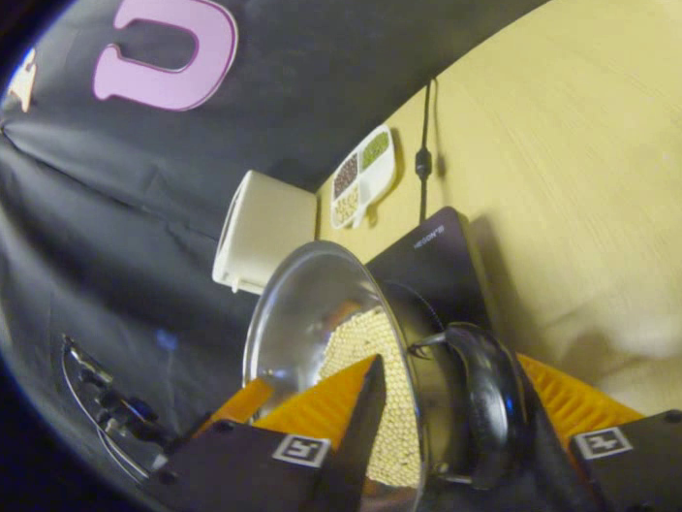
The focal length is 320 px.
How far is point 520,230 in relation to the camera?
23.0cm

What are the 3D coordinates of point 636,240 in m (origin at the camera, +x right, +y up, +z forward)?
(0.195, 0.008, 0.138)

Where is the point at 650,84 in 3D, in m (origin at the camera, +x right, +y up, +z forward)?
(0.249, 0.171, 0.123)

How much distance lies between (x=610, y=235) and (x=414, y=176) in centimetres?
26.2

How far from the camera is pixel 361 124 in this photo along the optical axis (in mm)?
499

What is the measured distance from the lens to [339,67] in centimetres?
39.2

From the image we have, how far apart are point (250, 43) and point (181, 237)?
0.55 m

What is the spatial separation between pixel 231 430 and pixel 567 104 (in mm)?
358

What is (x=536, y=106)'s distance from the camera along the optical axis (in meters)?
0.24

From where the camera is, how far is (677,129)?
0.352ft

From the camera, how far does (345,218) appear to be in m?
0.48

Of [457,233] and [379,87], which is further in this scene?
[379,87]

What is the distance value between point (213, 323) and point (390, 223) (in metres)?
0.57

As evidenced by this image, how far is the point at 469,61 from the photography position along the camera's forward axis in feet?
1.16

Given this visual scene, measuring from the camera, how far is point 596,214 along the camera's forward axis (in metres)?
0.17

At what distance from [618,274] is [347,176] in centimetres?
44.2

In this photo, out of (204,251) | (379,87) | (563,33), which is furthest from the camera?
(204,251)

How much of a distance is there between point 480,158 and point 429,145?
0.333 ft

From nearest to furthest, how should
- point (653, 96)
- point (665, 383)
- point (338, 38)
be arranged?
1. point (665, 383)
2. point (653, 96)
3. point (338, 38)

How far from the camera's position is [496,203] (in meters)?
0.26

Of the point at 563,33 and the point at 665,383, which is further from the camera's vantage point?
the point at 563,33

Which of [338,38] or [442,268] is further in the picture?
[338,38]

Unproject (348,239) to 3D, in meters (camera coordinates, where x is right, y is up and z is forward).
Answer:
(0.011, 0.029, 0.480)
